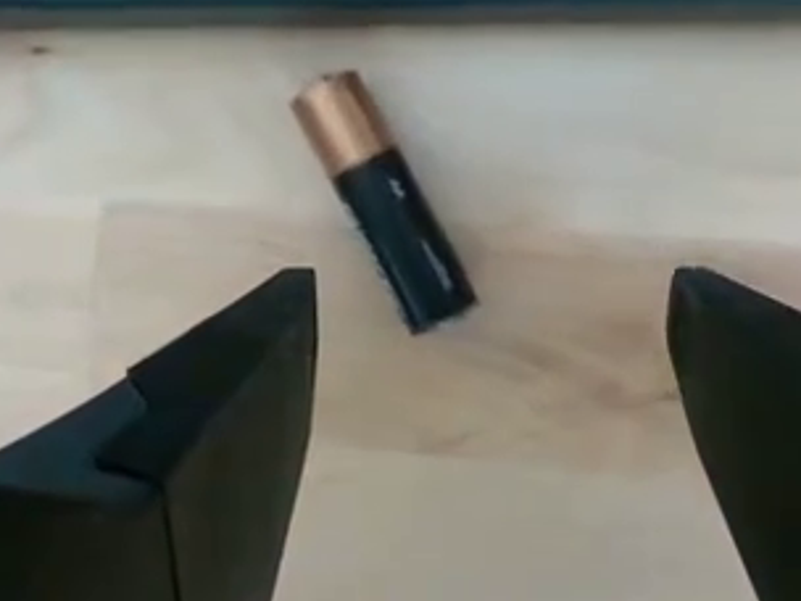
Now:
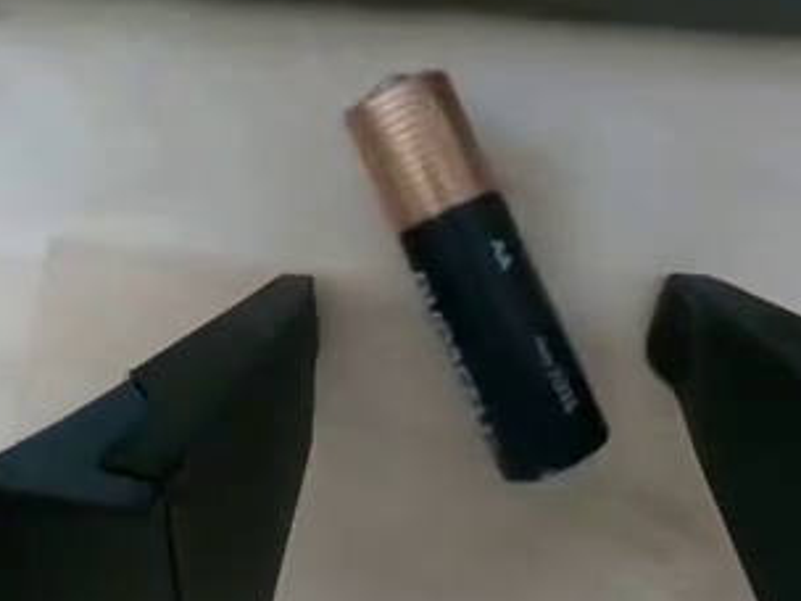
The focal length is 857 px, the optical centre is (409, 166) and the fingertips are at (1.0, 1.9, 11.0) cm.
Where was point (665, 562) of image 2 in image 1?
[528, 386]
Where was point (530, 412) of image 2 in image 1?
[422, 292]
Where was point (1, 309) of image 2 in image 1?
[76, 251]
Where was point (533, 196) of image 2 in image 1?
[425, 145]
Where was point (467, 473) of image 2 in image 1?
[386, 333]
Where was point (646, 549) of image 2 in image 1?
[513, 377]
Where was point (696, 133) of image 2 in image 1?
[532, 99]
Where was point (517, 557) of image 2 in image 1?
[419, 385]
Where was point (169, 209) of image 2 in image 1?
[185, 176]
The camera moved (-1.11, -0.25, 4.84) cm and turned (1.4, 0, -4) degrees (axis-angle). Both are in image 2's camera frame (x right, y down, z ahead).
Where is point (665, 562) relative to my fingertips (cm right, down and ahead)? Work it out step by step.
Same point in image 1: (528, 386)
Lens distortion: small
With the camera's turn undone = (528, 386) rotated by (-1.4, 0, 4) degrees = (512, 416)
Parallax in x = 512 - 665 = -153 px
Pixels from centre = 512 - 409 = 103 px
Depth = (focal length · move right - pixels from centre · move ahead) / parallax = (857 · (-1.11) - 103 · 4.84) / (-153) = (-951.27 - 498.52) / (-153) = -1449.79 / (-153) = 9.5 cm
Right of the camera = (x - centre x) · depth / focal length = (665 - 409) · 9.5 / 857 = 2.8 cm
Down from the camera = (y - centre y) · depth / focal length = (562 - 166) · 9.5 / 857 = 4.4 cm
From the fingertips = (right, down, depth) - fingertips = (2.8, 4.4, 9.5) - (1.0, 1.9, 11.0) = (1.8, 2.5, -1.5) cm
Between the fingers? no
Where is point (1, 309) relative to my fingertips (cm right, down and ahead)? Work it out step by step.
Same point in image 1: (76, 251)
Lens distortion: small
With the camera's turn undone = (76, 251) rotated by (-1.4, 0, 4) degrees = (69, 249)
Parallax in x = 69 - 1 = 68 px
Pixels from centre = 69 - 409 = -340 px
Depth = (focal length · move right - pixels from centre · move ahead) / parallax = (857 · (-1.11) - (-340) · 4.84) / 68 = (-951.27 - (-1645.6)) / 68 = 694.33 / 68 = 10.2 cm
Right of the camera = (x - centre x) · depth / focal length = (1 - 409) · 10.2 / 857 = -4.9 cm
Down from the camera = (y - centre y) · depth / focal length = (309 - 166) · 10.2 / 857 = 1.7 cm
From the fingertips = (right, down, depth) - fingertips = (-4.9, 1.7, 10.2) - (1.0, 1.9, 11.0) = (-5.9, -0.2, -0.8) cm
Between the fingers? no
